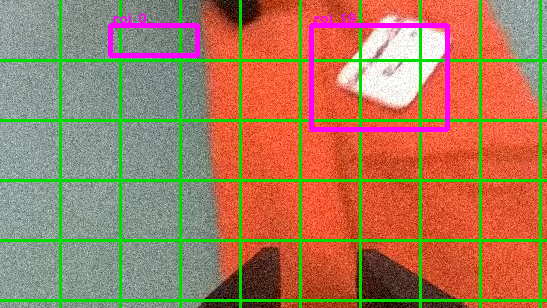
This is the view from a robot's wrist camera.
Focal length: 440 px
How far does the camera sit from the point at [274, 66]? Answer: Approx. 24.3 cm.
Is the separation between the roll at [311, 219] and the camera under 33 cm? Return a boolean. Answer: True
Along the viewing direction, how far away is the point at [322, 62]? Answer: Approx. 24.1 cm.
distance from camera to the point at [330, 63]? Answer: Approx. 24.3 cm.
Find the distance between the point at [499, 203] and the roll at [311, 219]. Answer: Approx. 8.5 cm.
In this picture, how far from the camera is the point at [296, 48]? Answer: Approx. 24.5 cm.
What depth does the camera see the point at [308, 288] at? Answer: Approx. 17.0 cm.
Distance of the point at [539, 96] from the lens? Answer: Approx. 22.4 cm.
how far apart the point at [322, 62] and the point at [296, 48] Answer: Approx. 1.7 cm.
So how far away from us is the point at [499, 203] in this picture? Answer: Approx. 19.6 cm.
